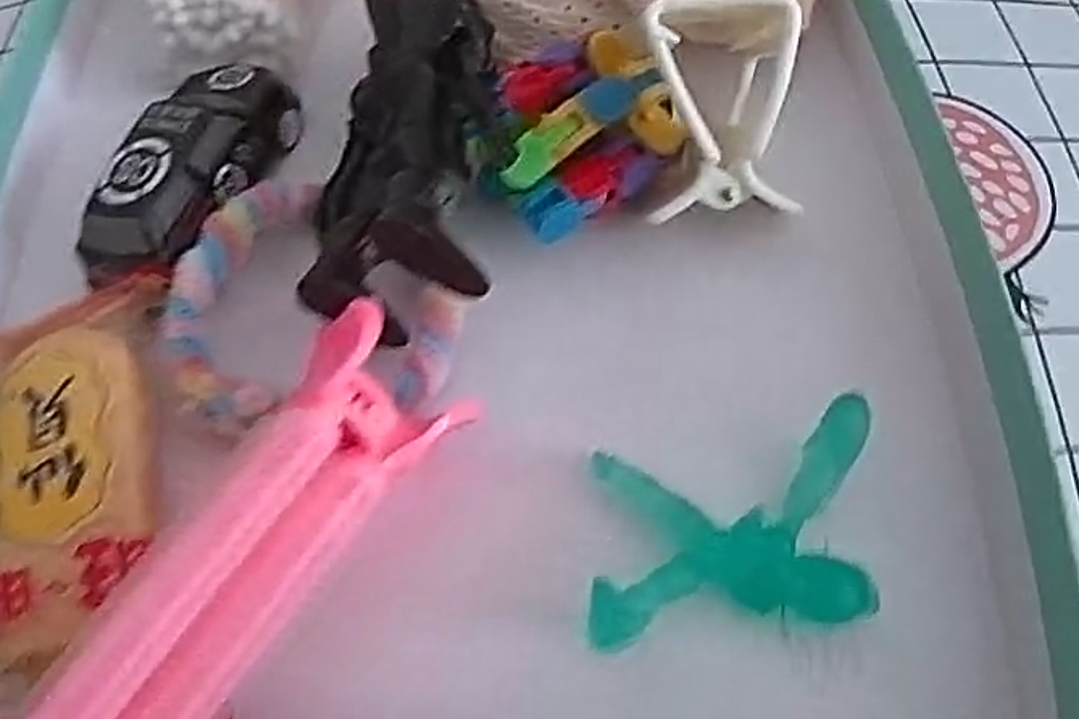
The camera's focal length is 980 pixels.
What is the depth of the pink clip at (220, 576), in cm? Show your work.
Actual span: about 2.5 cm
Edge pixels: (167, 532), (285, 630)
Span in pixels = sqrt((285 - 167)^2 + (630 - 532)^2) = 153 px
Depth = focal length * actual span / span in pixels = 980 * 2.5 / 153 = 16.0 cm
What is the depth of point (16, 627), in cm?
16.2
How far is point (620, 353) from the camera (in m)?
0.191
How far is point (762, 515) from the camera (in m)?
0.167
